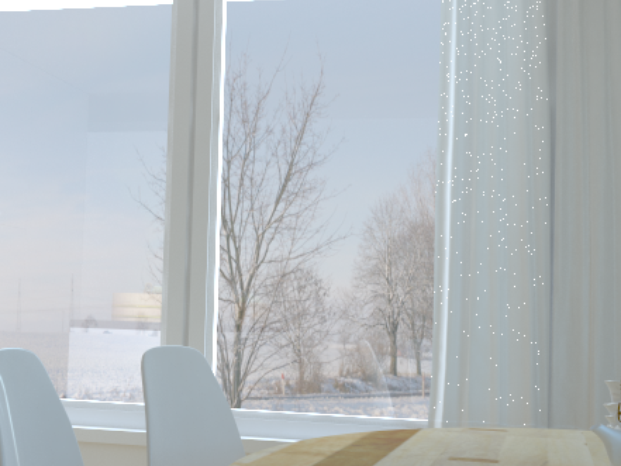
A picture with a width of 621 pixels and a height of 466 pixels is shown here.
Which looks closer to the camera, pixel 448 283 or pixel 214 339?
pixel 448 283

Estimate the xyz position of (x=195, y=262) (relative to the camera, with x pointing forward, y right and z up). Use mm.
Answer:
(4779, -443, -114)

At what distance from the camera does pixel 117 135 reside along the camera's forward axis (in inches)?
193

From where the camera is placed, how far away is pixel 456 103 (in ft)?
14.8

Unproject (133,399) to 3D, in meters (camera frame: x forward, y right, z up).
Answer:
(4.82, -0.69, -0.64)

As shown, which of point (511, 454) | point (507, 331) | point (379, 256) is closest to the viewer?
point (511, 454)

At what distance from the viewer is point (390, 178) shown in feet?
15.4

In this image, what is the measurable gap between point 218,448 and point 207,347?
1.65 metres

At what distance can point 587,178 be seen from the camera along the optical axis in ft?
14.5

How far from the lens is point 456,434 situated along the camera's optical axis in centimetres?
295

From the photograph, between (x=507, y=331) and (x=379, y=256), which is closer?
(x=507, y=331)

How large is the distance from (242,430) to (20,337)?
980 mm

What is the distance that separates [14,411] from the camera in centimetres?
227

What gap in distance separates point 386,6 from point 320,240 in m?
0.92

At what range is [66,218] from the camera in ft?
16.2

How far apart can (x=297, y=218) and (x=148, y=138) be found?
68 cm

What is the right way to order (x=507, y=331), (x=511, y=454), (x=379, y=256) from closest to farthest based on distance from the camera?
(x=511, y=454) < (x=507, y=331) < (x=379, y=256)

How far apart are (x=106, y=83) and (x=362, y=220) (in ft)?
3.84

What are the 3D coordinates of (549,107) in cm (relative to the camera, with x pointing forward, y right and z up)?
(445, 82, 44)

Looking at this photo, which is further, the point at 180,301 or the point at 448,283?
the point at 180,301

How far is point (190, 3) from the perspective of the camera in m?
4.86

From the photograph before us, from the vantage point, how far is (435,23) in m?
4.72

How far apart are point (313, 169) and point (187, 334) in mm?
797
